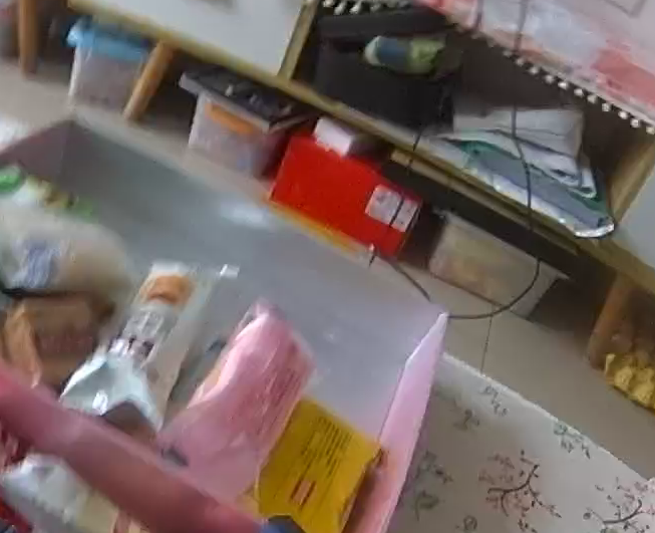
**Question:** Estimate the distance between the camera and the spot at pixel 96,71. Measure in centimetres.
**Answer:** 120.0 cm

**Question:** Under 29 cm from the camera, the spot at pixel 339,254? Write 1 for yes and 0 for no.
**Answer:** 0

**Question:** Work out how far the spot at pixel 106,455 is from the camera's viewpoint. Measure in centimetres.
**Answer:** 25.2 cm

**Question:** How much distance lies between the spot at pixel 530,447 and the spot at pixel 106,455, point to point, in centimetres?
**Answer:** 26.0 cm

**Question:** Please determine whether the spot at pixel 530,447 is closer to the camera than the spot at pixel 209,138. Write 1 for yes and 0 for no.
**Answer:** 1

